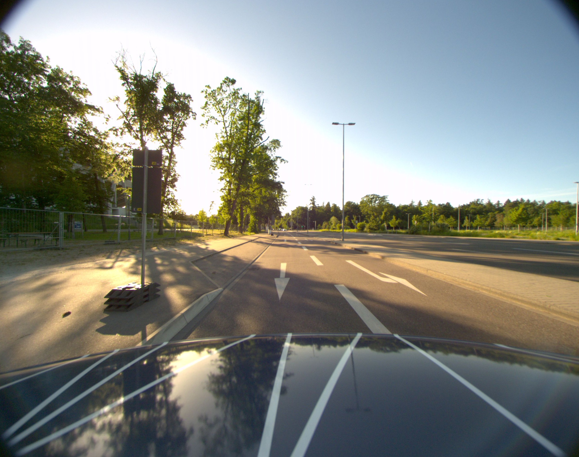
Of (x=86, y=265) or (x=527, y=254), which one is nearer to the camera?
(x=86, y=265)

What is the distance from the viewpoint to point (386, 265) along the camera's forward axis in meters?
8.44

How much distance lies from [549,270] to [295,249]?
1226cm

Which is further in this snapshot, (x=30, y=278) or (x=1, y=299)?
(x=30, y=278)

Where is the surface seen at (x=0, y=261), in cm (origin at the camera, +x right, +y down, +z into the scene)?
(-1098, 124, 786)

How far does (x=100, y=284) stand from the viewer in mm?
5593

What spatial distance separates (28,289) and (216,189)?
1067 inches

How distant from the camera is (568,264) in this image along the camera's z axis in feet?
26.1

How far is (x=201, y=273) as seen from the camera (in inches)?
302

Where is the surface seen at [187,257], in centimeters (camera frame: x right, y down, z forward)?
(-518, 147, 1044)

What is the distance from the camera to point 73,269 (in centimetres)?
715

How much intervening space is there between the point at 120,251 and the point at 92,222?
51181 mm

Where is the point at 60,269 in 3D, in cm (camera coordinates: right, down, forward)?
(-789, 140, 713)

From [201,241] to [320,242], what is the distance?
12297 mm

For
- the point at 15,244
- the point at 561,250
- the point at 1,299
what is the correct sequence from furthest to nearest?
the point at 15,244 > the point at 561,250 > the point at 1,299

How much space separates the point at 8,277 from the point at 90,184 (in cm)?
2428

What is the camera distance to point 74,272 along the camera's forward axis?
6.79 m

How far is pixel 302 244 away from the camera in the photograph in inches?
775

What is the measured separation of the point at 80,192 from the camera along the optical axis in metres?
18.6

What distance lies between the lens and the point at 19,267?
23.3 ft

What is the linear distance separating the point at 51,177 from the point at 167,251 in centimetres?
1985

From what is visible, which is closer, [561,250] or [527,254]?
[527,254]

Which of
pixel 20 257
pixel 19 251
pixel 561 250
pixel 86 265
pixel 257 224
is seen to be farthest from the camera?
pixel 257 224
